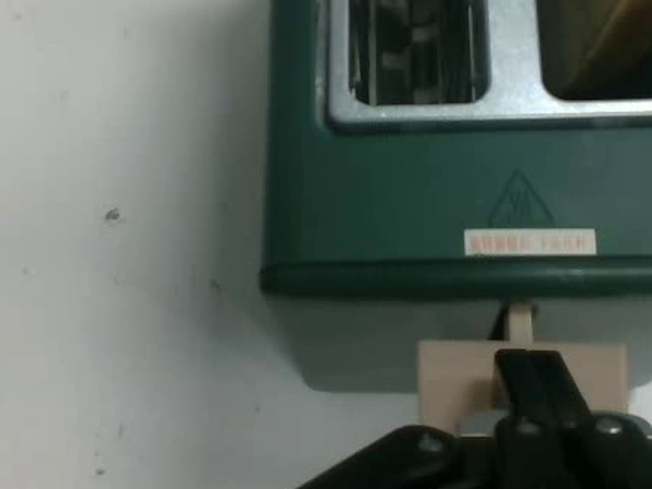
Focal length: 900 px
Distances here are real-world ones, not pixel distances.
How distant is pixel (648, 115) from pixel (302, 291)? approximately 9.3 centimetres
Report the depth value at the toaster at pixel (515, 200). approximately 21.3 centimetres
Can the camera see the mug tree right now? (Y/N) N
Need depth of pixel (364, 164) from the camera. approximately 21.9 centimetres
